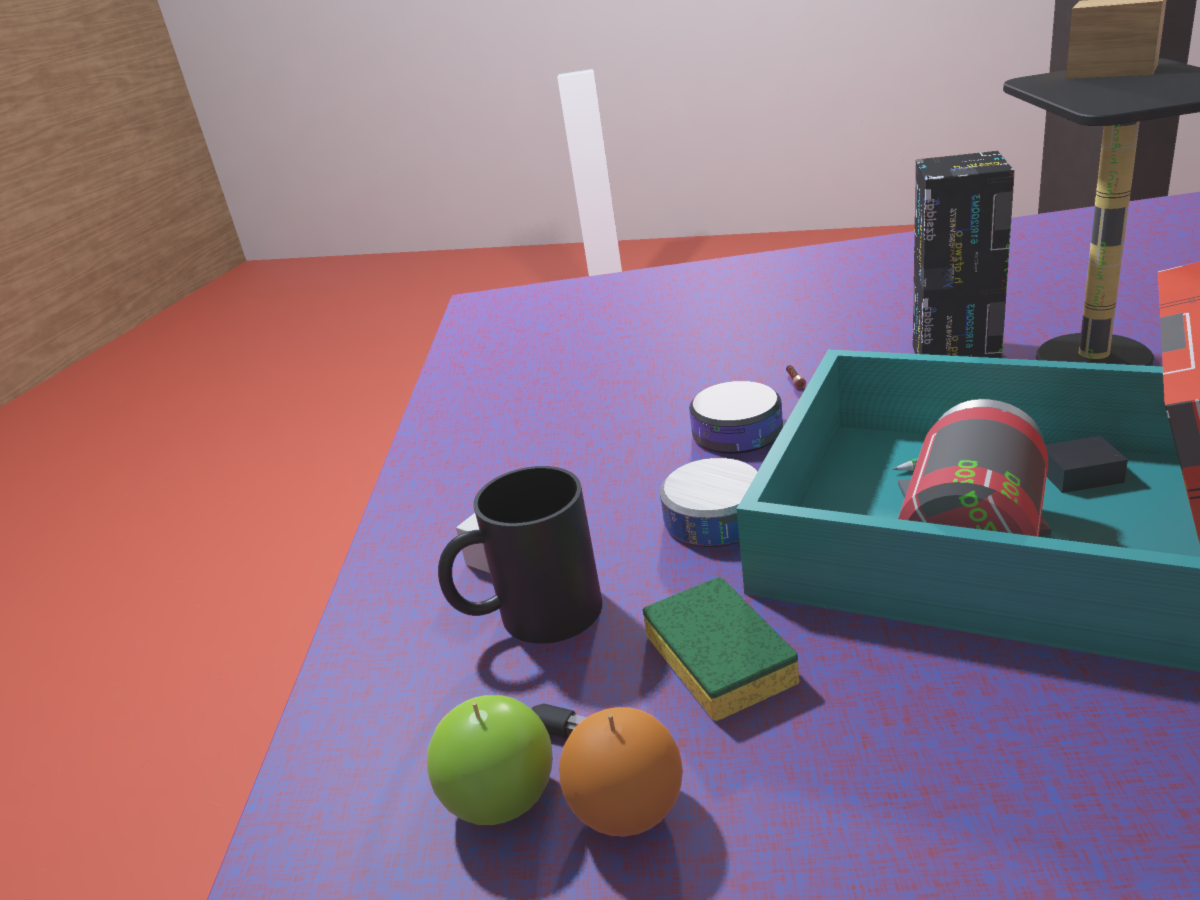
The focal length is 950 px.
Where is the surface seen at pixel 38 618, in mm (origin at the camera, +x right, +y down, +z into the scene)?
(-1404, 421, 2376)

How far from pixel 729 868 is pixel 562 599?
0.719ft

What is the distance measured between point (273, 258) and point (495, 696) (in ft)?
15.92

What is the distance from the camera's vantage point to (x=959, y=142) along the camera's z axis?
3.76 meters

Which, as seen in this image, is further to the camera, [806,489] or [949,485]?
[806,489]

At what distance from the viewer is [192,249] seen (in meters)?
4.65

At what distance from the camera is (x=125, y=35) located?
13.891 ft

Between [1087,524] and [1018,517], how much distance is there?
13.8 cm

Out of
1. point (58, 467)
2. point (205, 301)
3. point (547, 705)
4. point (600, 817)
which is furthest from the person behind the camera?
point (205, 301)

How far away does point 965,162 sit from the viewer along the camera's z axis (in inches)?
34.26

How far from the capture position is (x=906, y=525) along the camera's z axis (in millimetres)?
609

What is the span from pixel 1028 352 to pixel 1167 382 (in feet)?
1.40

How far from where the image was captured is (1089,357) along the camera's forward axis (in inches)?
35.59

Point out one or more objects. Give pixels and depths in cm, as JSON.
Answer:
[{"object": "block", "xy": [1085, 464], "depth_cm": 72.7}, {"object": "can", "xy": [705, 501], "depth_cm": 73.9}]

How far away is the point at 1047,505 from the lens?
2.375 ft

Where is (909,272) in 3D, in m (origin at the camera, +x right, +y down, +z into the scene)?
(0.384, -0.220, 1.180)

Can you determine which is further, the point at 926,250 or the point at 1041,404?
the point at 926,250

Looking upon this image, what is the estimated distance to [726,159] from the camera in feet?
13.30
